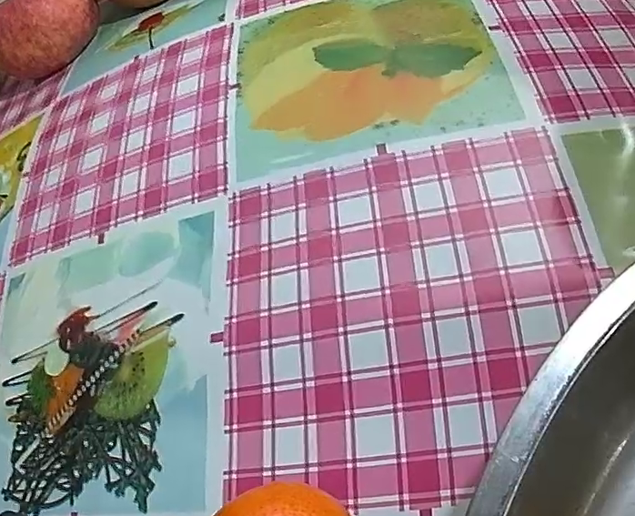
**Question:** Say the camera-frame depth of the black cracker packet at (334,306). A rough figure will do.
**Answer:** no black cracker packet in view

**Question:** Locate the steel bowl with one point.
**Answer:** (548,411)

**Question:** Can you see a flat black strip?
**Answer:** no

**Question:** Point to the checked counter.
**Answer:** (320,320)

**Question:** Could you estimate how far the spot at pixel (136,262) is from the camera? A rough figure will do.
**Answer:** 22 cm

